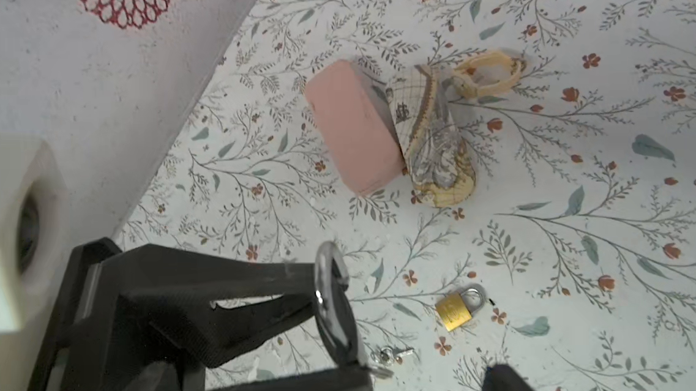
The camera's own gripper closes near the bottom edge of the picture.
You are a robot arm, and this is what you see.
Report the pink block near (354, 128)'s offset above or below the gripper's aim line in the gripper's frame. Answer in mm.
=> 96 mm down.
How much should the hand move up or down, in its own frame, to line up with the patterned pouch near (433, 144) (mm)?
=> 87 mm down.
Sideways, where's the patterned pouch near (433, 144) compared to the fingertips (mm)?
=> 106 mm to the right.
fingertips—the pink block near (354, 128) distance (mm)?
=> 377 mm.
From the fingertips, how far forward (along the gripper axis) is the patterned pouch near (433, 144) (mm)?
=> 305 mm.
